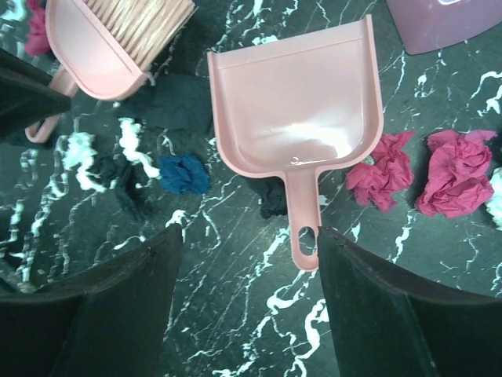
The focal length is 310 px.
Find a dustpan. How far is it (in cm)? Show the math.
Pixel: (299, 114)
Endpoints: (289, 38), (316, 268)
Span in the image = √((316 − 289)² + (268 − 38)²) = 232 px
Actual span ≈ 20.2 cm
Distance from the camera = focal length × actual span ÷ span in the image = 310 × 20.2 ÷ 232 = 27.0 cm
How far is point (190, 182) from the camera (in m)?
0.30
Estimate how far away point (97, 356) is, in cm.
7.1
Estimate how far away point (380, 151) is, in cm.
25.3
